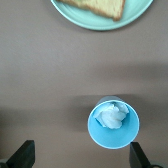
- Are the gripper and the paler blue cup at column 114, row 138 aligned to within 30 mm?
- nope
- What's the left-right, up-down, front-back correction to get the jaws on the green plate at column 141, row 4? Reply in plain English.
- Go 94 mm to the right, 196 mm up and 127 mm forward.
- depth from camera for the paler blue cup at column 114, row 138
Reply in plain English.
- It's 275 mm away.
